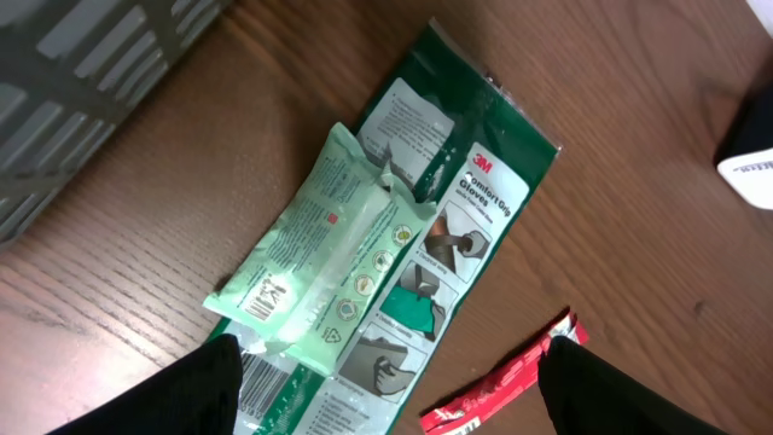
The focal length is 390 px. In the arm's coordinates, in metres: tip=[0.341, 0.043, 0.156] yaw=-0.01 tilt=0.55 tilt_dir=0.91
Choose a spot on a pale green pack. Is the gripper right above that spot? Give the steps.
Pale green pack: at (296, 294)
Spot straight below the gripper: (305, 270)
Gap right in the picture: about -0.005 m
Gap up in the picture: about -0.013 m
Picture right, in the arm's axes = (cos(yaw), sin(yaw)) = (cos(-0.01), sin(-0.01)) = (1.000, -0.010)
Picture up, in the arm's axes = (-sin(yaw), cos(yaw)) = (0.010, 1.000)
Move = gap right * picture right + gap up * picture up = -0.005 * (1.000, -0.010) + (-0.013) * (0.010, 1.000) = (-0.005, -0.013) m
Goal = tip + move = (0.341, 0.043) + (-0.005, -0.013) = (0.336, 0.030) m
Distance to move = sqrt((-0.005)^2 + (-0.013)^2) = 0.014 m
Lined up (within 0.02 m)? 0.014 < 0.02, so yes
